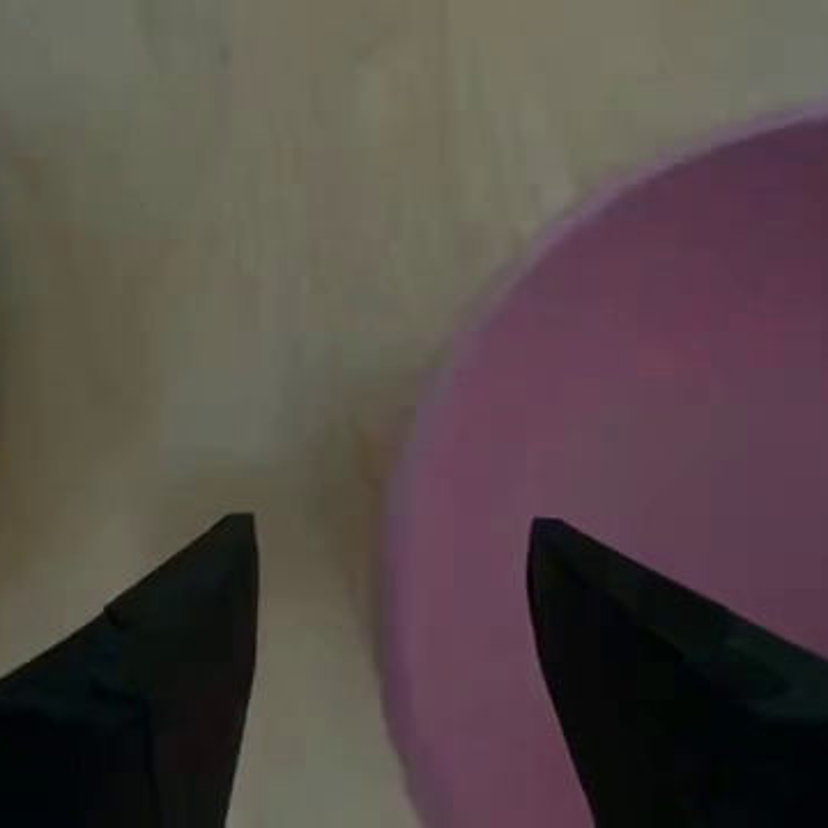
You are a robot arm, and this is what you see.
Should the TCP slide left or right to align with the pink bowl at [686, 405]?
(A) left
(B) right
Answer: B
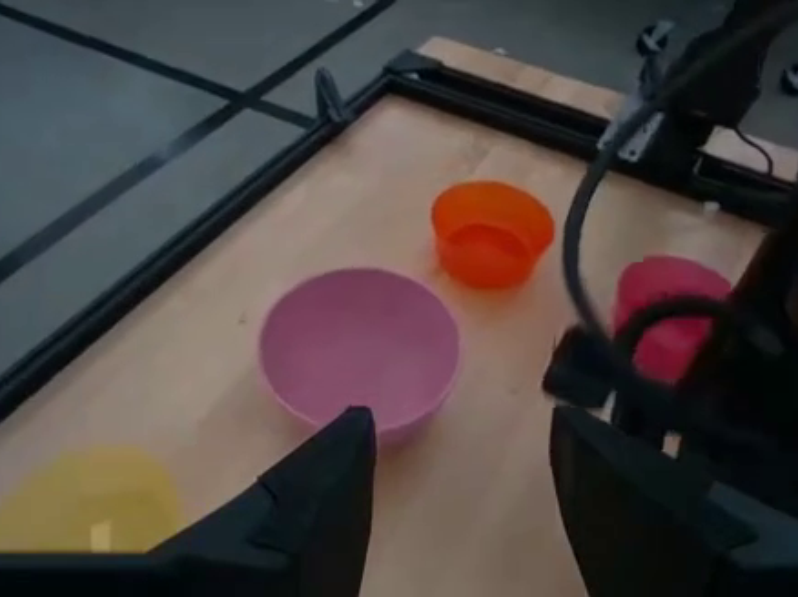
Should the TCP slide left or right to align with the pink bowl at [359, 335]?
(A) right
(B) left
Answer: B
